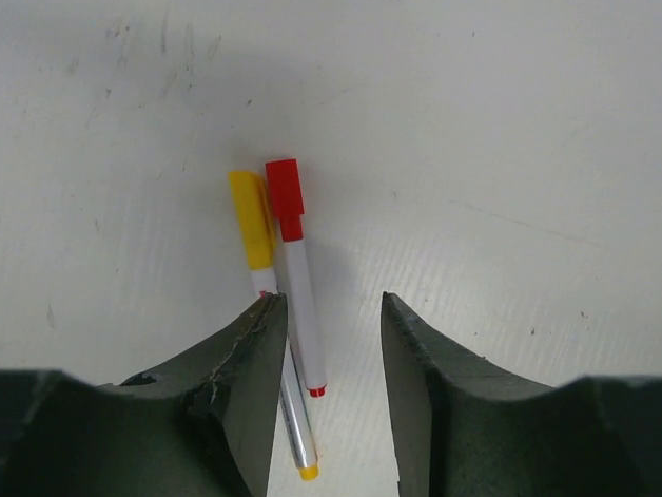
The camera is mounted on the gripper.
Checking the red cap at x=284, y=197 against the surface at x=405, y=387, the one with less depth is the surface at x=405, y=387.
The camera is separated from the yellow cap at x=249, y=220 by 0.17 m.
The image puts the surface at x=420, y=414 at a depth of 0.08 m.
